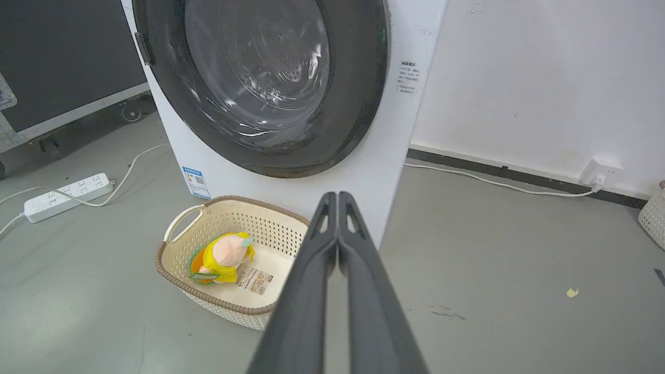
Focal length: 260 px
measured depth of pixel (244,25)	477 millimeters.
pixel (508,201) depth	899 millimeters.
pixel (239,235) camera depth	590 millimeters.
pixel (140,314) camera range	552 millimeters.
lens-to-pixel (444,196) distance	912 millimeters.
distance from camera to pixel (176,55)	502 millimeters.
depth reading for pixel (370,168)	520 millimeters.
